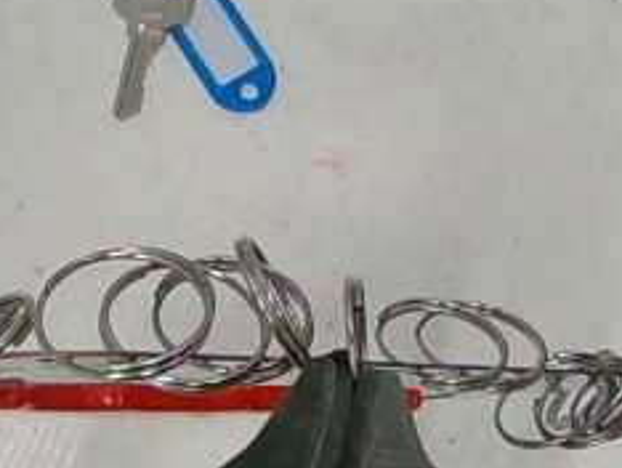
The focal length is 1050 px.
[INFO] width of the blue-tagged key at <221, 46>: 2.2 cm
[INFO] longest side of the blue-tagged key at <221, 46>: 4.0 cm
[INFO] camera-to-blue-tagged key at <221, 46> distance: 33.4 cm
